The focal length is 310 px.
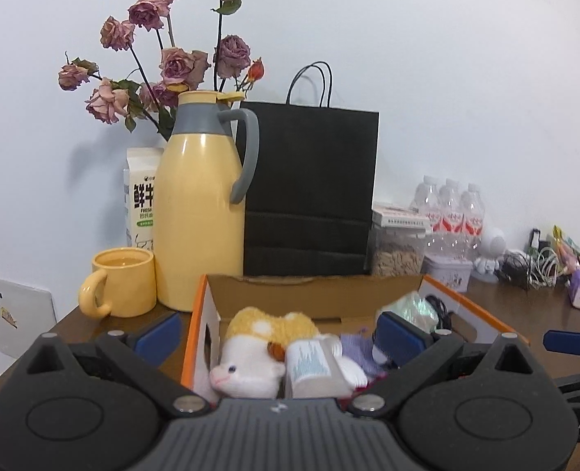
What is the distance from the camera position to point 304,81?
0.592m

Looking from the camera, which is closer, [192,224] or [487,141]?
[192,224]

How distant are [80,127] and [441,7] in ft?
3.117

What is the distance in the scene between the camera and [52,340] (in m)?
0.071

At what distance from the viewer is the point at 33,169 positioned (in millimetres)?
601

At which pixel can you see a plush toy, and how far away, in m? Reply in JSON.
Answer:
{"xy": [257, 351], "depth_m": 0.262}

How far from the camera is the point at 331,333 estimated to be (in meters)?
0.393

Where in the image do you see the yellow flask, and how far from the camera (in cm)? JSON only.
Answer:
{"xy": [200, 219], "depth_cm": 39.1}

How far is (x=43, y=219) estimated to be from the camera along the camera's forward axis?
63.3cm

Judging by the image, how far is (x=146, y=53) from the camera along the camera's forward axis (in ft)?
1.826

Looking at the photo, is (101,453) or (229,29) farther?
(229,29)

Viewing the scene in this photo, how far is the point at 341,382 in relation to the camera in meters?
0.201

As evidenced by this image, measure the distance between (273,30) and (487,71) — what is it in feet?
1.789

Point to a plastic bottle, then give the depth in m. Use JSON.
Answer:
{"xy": [315, 367], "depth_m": 0.217}

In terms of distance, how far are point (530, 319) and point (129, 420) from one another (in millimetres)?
631

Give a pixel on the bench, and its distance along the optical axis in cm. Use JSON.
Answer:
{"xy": [528, 306], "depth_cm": 49.2}

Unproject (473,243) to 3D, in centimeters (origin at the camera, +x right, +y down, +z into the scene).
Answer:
(43.1, 1.8, 62.9)

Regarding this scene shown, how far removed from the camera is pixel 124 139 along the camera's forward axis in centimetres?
60.4

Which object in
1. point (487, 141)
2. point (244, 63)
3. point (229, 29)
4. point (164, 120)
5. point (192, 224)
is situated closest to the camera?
point (192, 224)

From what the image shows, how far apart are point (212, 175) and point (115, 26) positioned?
13.31 inches

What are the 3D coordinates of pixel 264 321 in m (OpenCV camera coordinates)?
(-0.026, 0.087, 0.301)
